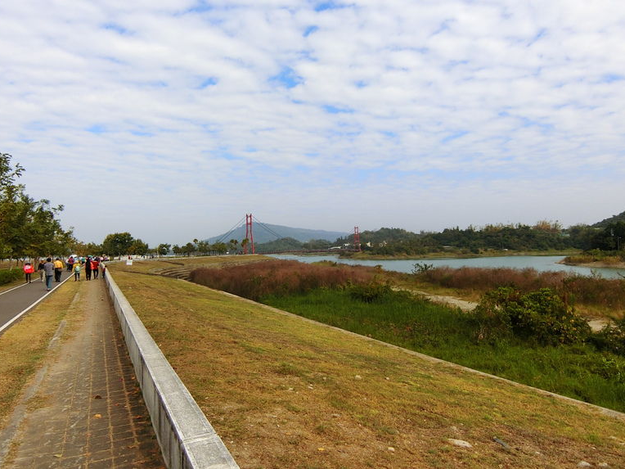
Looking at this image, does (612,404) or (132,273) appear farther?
(132,273)

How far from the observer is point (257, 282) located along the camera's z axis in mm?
28822

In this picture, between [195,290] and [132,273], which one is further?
[132,273]

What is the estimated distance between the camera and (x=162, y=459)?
3828 mm

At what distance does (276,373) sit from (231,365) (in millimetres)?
754

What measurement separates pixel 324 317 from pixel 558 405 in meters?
12.6

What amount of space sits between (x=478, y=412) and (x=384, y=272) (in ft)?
110

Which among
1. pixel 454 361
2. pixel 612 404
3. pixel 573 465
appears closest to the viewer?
pixel 573 465

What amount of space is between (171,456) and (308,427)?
1598 mm

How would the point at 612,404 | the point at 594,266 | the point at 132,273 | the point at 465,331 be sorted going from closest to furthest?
the point at 612,404
the point at 465,331
the point at 132,273
the point at 594,266

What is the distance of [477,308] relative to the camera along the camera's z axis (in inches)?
602

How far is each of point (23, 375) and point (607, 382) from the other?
11.4 meters

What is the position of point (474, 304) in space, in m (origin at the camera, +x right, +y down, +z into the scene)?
(9.02, 3.93, 22.99)

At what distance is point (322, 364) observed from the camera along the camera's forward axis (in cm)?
811

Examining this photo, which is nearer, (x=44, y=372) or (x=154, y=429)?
(x=154, y=429)

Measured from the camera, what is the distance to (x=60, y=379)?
21.0 ft

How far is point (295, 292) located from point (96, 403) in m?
21.0

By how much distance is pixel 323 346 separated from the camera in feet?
35.3

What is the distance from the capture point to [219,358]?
23.8 ft

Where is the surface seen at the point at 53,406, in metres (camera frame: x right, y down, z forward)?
(-3.07, 2.06, 5.28)

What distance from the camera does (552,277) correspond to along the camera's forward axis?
2539 centimetres

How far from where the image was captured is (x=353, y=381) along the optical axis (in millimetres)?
7029

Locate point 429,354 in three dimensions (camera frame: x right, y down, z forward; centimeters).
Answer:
(363, 368, 1280)
